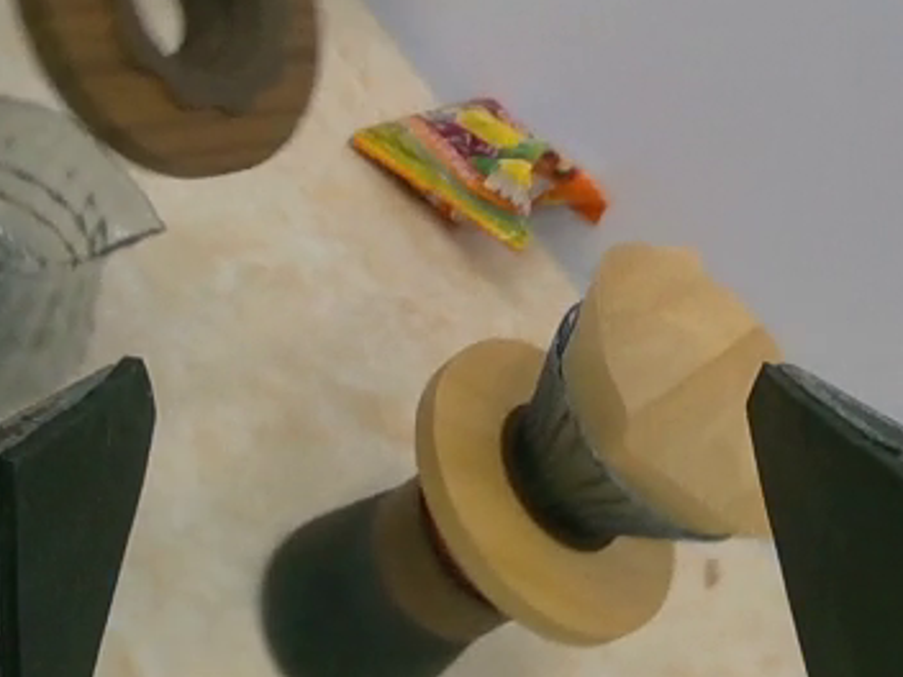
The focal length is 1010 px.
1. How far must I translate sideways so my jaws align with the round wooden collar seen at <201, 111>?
7.0 cm to the left
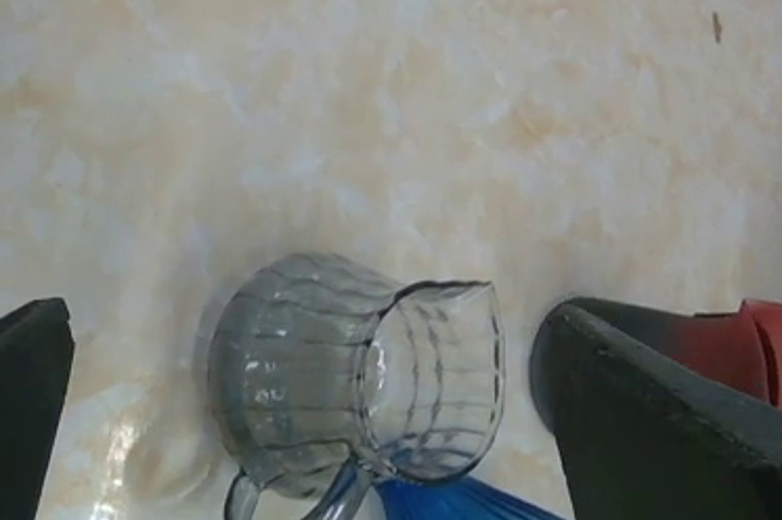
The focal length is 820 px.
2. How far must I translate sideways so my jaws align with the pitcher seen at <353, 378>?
1.9 cm to the right
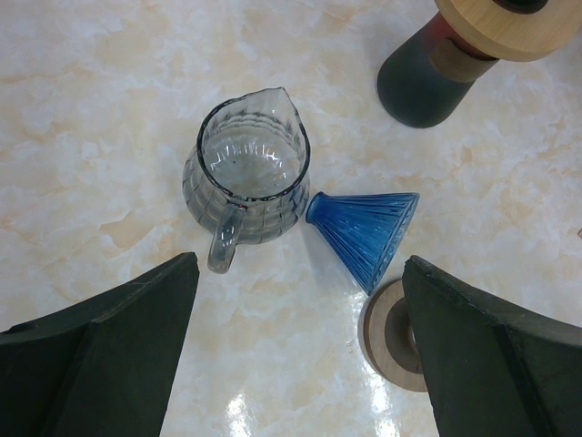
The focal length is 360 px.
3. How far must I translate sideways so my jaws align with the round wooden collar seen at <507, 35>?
14.2 cm to the right
